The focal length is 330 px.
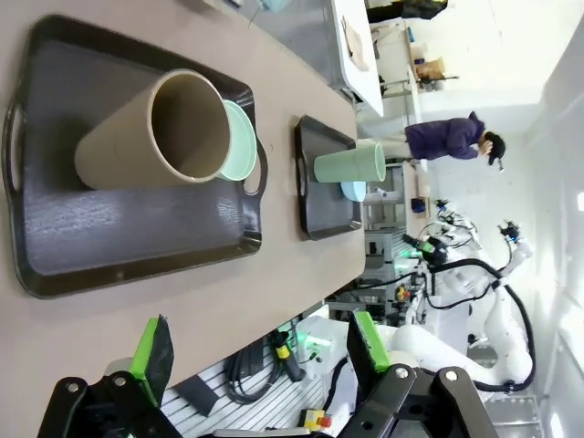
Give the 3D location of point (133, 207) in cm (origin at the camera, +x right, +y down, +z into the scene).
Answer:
(-18.0, -2.2, 36.5)

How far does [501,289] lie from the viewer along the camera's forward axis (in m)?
0.961

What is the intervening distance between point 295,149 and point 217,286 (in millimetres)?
375

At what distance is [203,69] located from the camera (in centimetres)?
43.8

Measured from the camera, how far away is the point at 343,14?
1.164 m

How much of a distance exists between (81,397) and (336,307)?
2.581m

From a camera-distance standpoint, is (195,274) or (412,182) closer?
(195,274)

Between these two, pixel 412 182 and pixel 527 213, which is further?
pixel 527 213

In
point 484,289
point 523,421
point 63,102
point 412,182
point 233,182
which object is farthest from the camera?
point 523,421

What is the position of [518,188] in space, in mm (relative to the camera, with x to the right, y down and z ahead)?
(3042, -492, 3550)

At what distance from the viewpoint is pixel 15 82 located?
0.700 ft

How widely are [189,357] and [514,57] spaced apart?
15.745ft

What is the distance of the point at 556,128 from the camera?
284.4cm

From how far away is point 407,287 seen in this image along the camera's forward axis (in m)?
2.465

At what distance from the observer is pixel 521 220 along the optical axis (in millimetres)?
3549

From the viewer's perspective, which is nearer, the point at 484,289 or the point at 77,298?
the point at 77,298

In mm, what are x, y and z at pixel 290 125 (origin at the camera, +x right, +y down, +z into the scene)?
(12, -223, 712)

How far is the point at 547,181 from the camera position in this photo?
317.2cm

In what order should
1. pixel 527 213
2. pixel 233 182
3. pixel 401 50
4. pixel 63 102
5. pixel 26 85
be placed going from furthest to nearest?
pixel 401 50
pixel 527 213
pixel 233 182
pixel 63 102
pixel 26 85

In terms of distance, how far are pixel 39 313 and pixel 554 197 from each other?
4.455 m

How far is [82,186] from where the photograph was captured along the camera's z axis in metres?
0.306

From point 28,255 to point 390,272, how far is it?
7.677ft

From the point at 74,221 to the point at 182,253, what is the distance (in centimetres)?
16.5
